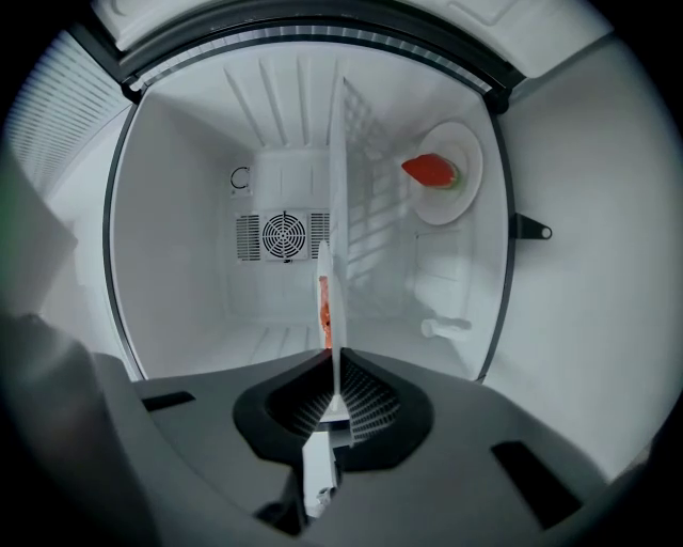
| pixel column 241, row 243 camera distance | 28.2 cm. |
| depth of pixel column 380, row 413 | 6.3 cm. |
| depth of pixel column 478, row 361 | 15.1 cm. |
| pixel column 323, row 152 camera depth | 27.0 cm. |
| measured depth of pixel column 396, row 252 | 32.6 cm. |
| pixel column 318, row 334 camera distance | 27.5 cm. |
